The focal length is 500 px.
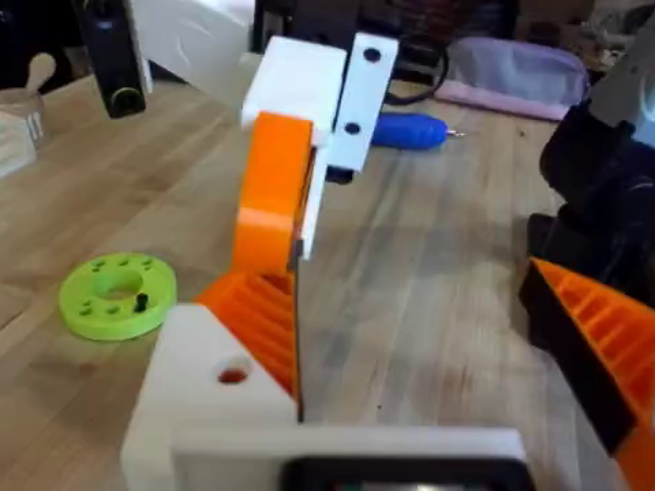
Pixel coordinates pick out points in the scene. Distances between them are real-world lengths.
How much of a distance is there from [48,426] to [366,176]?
0.432 meters

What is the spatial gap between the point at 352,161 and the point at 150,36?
145 millimetres

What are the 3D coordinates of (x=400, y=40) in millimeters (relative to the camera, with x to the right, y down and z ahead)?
(31, -88, 216)

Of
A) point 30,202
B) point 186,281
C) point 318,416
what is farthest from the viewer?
point 30,202

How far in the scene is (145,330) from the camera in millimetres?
368

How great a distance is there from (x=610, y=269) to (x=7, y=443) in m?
0.444

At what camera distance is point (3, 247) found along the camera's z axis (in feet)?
1.452

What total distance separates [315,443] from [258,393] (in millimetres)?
22

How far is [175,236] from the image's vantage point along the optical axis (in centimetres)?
47.9

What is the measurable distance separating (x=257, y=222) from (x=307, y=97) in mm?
52

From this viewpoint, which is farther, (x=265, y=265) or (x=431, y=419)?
(x=431, y=419)

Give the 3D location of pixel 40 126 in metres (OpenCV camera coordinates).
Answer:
(-0.354, -0.147, 0.591)

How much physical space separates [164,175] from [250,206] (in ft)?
1.463

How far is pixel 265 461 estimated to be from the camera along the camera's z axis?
0.083m

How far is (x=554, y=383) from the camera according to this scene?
0.380 metres

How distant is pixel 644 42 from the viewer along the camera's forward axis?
0.359 metres

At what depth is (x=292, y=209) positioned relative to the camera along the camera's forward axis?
6.38 inches

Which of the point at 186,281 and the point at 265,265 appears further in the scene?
the point at 186,281

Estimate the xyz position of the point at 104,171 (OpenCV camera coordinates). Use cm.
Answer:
(-26.2, -8.7, 56.8)

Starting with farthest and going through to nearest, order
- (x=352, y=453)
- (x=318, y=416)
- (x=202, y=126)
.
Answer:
(x=202, y=126) > (x=318, y=416) > (x=352, y=453)

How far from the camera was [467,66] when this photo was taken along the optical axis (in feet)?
2.680

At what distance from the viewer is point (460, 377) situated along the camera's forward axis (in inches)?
14.78

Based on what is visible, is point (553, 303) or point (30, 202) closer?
point (553, 303)
